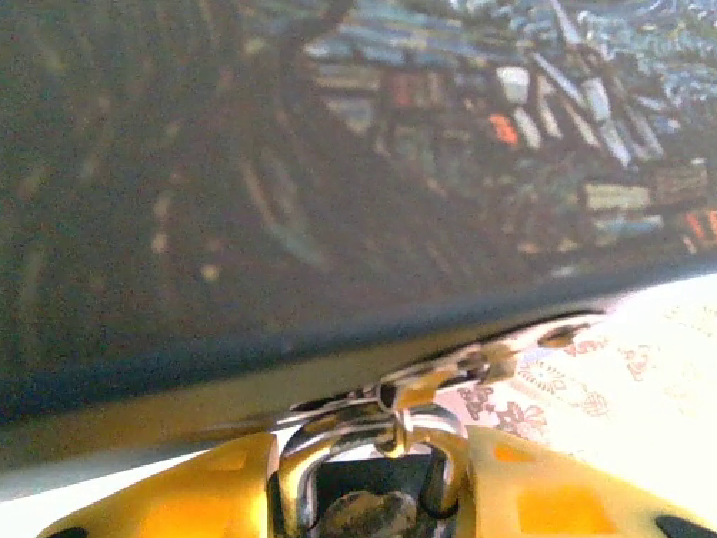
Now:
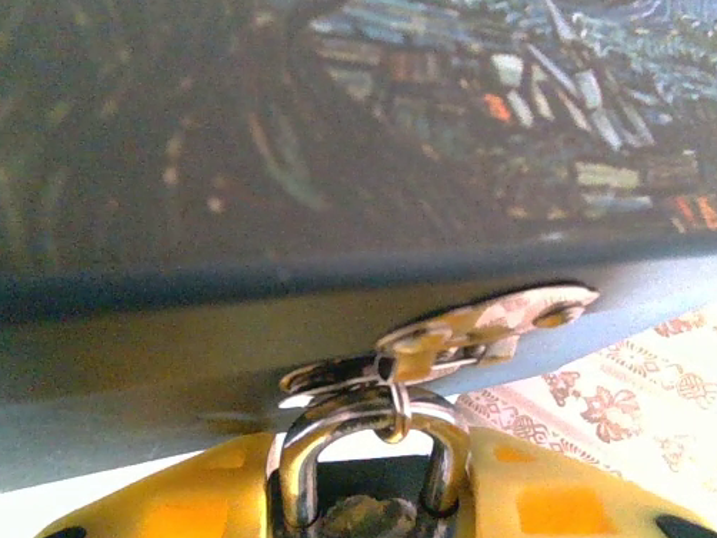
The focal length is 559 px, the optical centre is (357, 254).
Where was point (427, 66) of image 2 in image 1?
moved
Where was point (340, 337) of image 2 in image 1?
moved
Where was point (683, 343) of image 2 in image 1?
hidden
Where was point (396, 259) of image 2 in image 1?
moved
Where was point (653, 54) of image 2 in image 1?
moved
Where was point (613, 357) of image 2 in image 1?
hidden
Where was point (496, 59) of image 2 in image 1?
moved
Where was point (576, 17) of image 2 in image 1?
moved
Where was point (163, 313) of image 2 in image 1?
moved
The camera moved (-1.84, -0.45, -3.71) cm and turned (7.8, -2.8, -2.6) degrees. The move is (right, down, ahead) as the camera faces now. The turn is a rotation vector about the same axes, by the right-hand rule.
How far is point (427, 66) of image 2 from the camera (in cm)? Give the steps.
In image 1: it moved, so can't triangulate
Depth by eye ~ 6.2 cm
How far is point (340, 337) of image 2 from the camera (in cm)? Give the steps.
In image 1: it moved, so can't triangulate
Depth by eye ~ 6.1 cm
